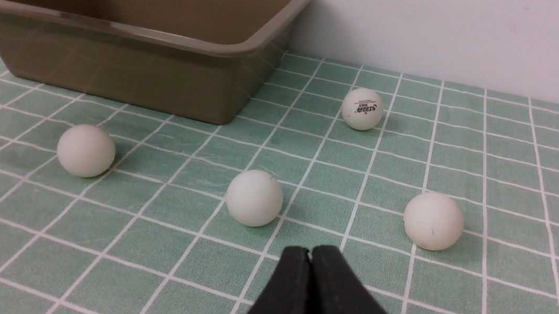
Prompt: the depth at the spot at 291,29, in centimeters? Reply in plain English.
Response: I'd estimate 56.0 cm.

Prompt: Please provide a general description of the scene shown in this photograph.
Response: Four white balls are spread across a green surface marked with a grid of pale lines, and one of them bears dark printing. A brown container stands at the upper left, and the dark tips of a gripper are visible at the bottom edge. A pale wall is visible in the background.

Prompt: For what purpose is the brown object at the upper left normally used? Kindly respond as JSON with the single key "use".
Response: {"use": "holding or storing items"}

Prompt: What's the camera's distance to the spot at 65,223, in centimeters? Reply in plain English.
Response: Maybe 33.8 cm.

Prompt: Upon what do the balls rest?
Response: A green surface with white grid lines.

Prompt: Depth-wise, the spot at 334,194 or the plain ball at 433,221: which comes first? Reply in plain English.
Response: Closer: the plain ball at 433,221

